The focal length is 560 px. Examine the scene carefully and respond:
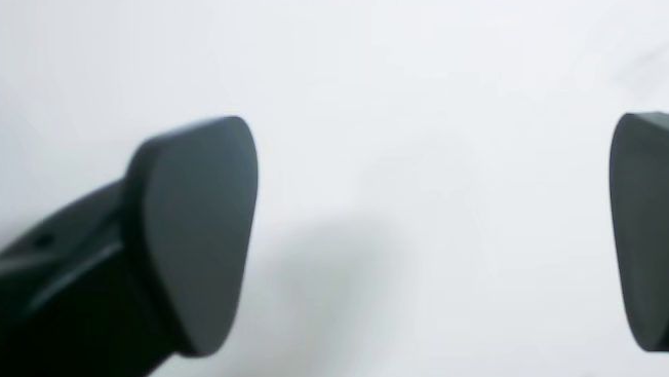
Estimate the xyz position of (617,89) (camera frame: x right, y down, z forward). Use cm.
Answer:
(8.9, -3.1, 16.2)

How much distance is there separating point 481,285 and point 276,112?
0.08 meters

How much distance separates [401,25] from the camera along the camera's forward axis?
173mm

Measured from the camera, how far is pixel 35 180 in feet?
0.61

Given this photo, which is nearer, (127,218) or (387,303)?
(127,218)

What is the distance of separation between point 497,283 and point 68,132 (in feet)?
0.45

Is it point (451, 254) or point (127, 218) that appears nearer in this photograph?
point (127, 218)

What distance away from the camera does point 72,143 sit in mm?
186

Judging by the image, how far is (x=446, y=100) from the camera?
0.17 meters

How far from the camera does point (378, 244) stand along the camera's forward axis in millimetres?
171

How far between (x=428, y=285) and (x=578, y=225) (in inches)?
1.95

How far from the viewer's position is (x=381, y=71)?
6.82 inches

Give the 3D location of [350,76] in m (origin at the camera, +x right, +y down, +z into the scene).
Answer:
(0.006, -0.035, 0.175)

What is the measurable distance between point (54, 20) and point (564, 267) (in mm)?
173

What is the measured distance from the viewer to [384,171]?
6.78 inches

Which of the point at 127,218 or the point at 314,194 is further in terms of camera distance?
the point at 314,194

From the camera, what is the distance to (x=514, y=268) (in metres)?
0.16

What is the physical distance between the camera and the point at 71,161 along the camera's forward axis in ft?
0.61

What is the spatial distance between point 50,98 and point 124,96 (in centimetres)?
2.2

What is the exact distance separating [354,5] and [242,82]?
0.137 ft

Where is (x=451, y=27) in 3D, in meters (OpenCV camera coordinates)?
(0.037, -0.050, 0.171)
